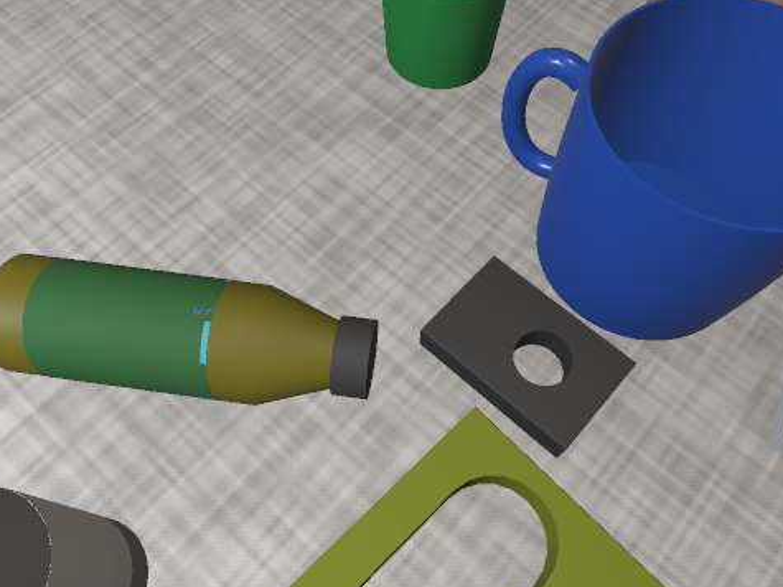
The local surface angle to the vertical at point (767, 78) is 1°.
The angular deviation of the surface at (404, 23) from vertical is 4°.
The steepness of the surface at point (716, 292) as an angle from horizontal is 88°.
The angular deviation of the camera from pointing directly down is 27°.
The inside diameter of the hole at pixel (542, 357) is 2.3 centimeters.
